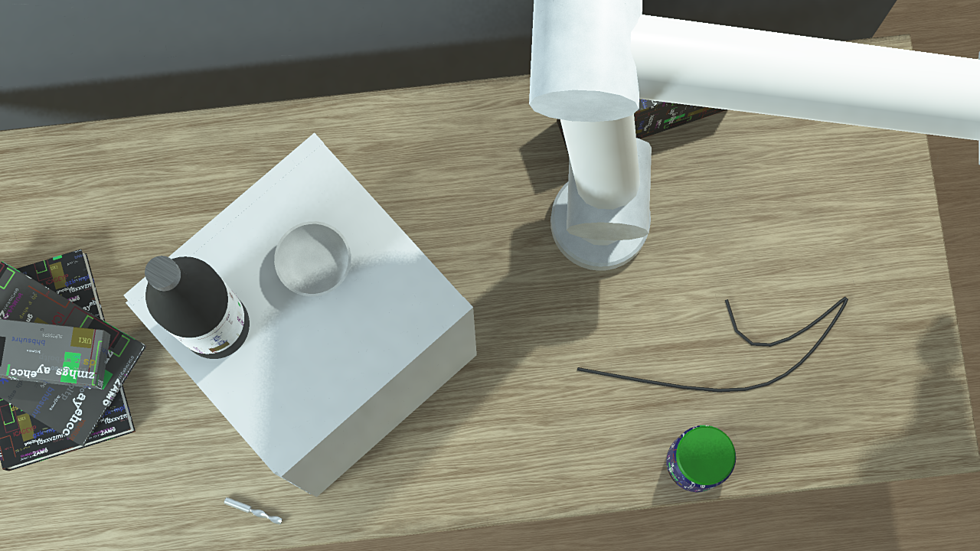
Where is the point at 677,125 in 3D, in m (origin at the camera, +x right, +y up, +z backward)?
(0.252, 0.202, -2.241)

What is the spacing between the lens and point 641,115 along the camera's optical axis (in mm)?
2125

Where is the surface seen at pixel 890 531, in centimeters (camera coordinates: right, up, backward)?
(66.7, -42.7, -279.0)

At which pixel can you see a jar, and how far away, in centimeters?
(700,458), 205.8 centimeters

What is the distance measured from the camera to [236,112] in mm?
2255

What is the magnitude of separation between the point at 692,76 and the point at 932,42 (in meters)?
1.571

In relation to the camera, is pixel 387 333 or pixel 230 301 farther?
pixel 387 333

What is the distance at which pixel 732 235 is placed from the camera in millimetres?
2221

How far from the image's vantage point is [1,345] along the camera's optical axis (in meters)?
2.113

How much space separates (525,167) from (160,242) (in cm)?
49.6

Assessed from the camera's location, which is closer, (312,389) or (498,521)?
(312,389)

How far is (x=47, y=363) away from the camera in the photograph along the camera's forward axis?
2109 mm

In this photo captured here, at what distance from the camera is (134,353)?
2151 mm

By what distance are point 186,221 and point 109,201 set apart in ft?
0.350

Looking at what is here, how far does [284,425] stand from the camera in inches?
71.24

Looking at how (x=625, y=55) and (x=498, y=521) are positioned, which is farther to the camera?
(x=498, y=521)

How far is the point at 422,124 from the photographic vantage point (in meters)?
2.251

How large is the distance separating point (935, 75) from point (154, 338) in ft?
3.608
